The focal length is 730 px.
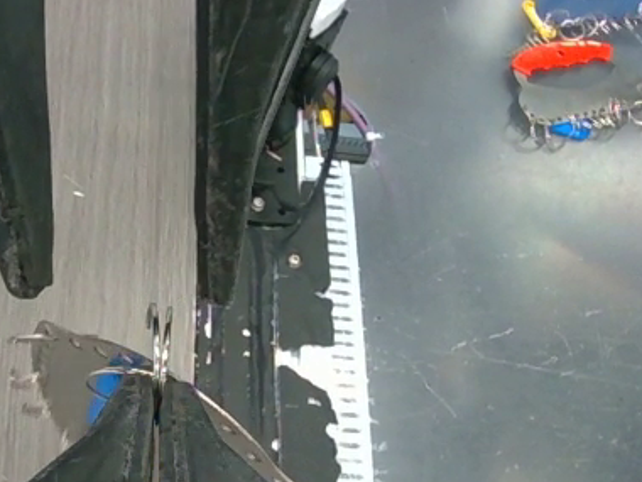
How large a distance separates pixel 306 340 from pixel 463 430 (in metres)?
0.131

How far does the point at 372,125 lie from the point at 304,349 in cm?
22.8

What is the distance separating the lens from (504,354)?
0.600 metres

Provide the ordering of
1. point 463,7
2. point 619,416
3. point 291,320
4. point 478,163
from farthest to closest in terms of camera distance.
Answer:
point 463,7 → point 478,163 → point 619,416 → point 291,320

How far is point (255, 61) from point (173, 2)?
623 mm

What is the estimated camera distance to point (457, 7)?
0.785 m

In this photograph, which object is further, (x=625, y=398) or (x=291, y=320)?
(x=625, y=398)

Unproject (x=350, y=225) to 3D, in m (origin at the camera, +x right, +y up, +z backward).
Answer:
(0.021, 0.012, -0.618)

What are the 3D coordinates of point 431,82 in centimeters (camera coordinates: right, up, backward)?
(9.7, 14.5, -72.4)

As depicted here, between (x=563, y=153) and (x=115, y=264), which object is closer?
(x=115, y=264)

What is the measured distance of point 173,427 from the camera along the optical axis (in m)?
0.106

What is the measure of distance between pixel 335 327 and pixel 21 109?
462mm

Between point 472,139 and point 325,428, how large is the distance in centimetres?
31.1

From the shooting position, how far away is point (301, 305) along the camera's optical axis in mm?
567

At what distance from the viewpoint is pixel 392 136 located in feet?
2.224

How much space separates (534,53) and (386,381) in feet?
1.212

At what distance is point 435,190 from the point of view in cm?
66.1

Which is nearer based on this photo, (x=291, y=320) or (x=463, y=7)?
(x=291, y=320)

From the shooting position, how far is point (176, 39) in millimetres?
665

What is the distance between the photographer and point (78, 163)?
572 millimetres

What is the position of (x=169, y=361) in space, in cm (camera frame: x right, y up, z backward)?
(-10.9, -8.7, -51.7)

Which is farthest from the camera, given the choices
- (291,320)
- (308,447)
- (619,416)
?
(619,416)

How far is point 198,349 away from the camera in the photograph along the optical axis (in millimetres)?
526
